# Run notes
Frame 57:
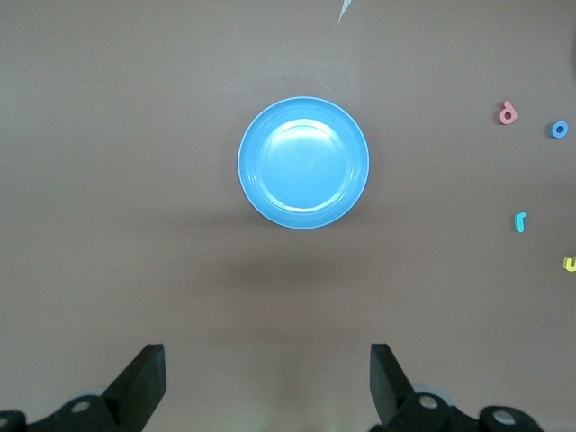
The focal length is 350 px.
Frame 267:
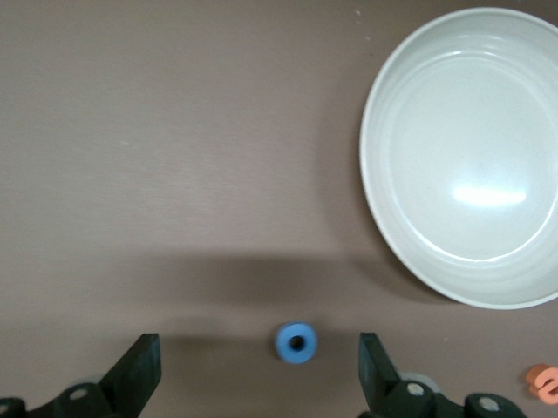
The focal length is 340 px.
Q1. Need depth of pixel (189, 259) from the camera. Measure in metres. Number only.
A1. 0.212

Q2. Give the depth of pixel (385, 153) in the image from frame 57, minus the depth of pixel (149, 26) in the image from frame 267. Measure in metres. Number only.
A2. 0.332

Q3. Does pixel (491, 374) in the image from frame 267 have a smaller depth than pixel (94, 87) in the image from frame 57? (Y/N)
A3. Y

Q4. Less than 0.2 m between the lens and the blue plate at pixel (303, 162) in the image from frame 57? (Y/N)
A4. N

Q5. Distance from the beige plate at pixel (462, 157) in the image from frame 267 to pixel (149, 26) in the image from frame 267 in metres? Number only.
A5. 0.229

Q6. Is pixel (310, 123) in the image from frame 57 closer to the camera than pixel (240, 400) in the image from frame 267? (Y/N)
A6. N

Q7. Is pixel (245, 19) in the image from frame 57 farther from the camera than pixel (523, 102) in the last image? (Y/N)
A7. Y

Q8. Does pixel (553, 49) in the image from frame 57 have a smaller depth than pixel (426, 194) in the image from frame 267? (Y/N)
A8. N

